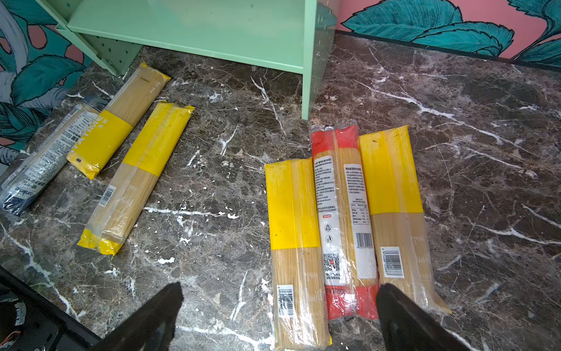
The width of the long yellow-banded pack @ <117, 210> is 8 cm.
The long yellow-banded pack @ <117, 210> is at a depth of 36 cm.
